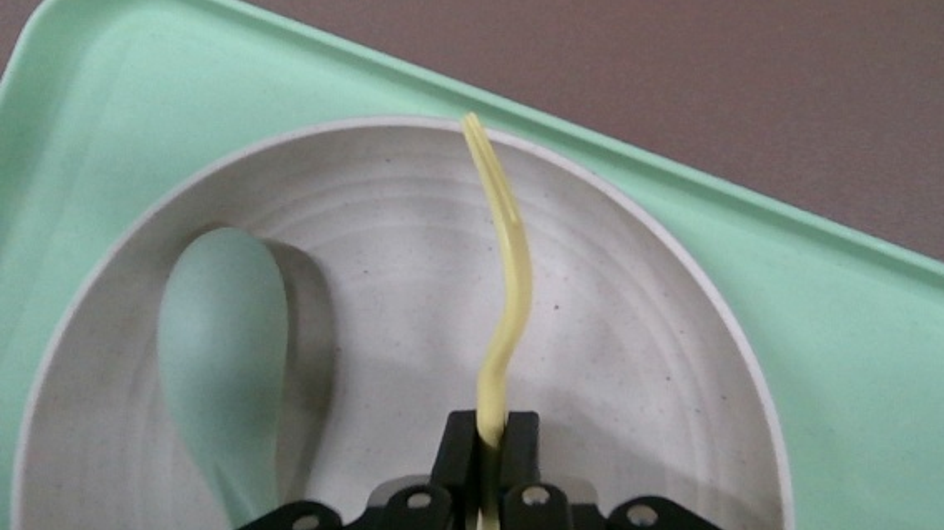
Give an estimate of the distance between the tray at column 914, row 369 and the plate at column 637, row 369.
Approximately 75 mm.
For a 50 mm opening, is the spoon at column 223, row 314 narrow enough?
Yep.
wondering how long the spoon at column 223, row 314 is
Looks like 73 mm.
